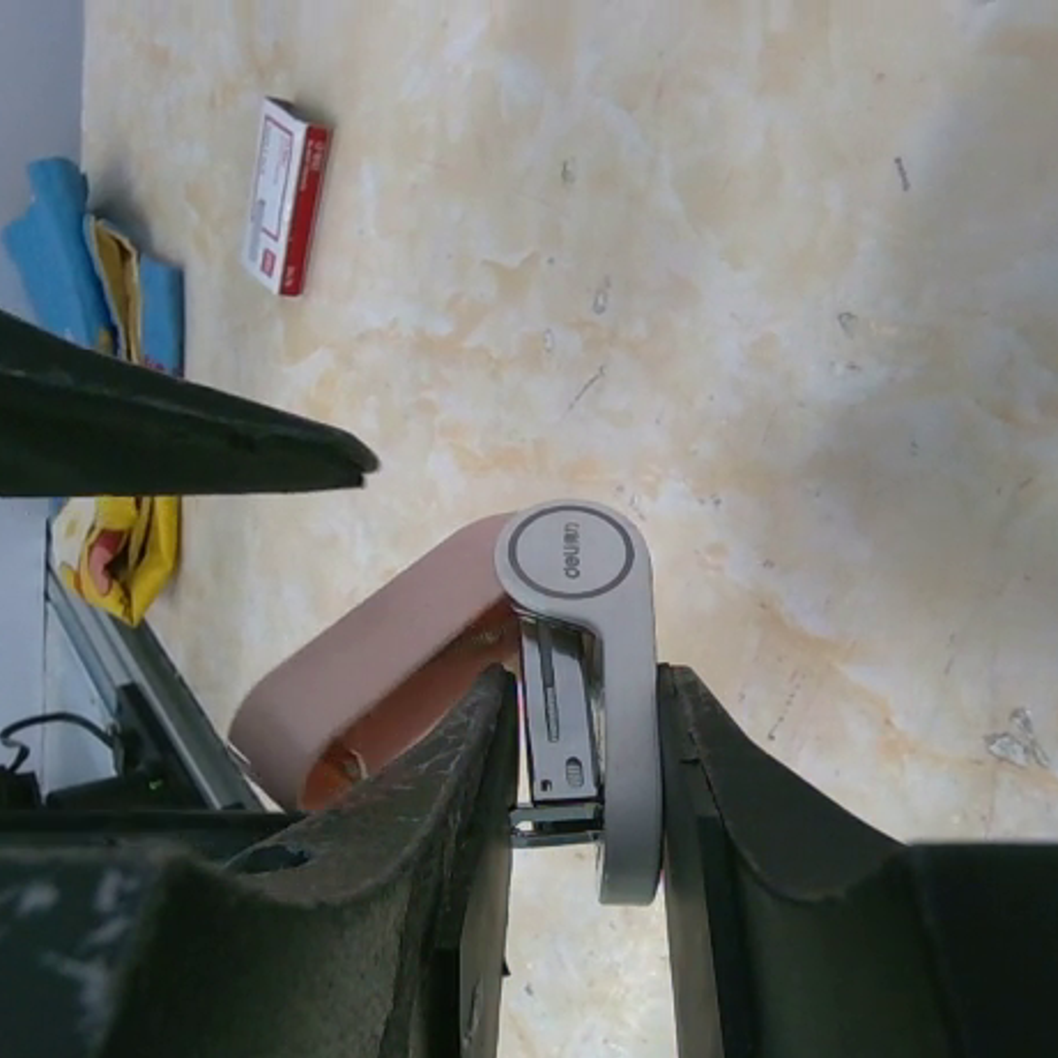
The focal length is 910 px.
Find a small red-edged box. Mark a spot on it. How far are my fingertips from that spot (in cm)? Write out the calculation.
Where the fingertips would meet: pixel (595, 682), depth ≈ 14.9 cm
Small red-edged box: pixel (293, 148), depth ≈ 34.4 cm
Forward = object depth - fingertip depth = 34.4 - 14.9 = 19.5 cm
Right of the fingertips ≈ -12.1 cm
Down from the fingertips ≈ -17.8 cm
Distance = sqrt(forward^2 + right^2 + down^2) = sqrt(19.5^2 + (-12.1)^2 + (-17.8)^2) = 29.0 cm
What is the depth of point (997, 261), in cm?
17.2
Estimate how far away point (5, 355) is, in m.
0.11
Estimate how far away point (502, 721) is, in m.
0.12
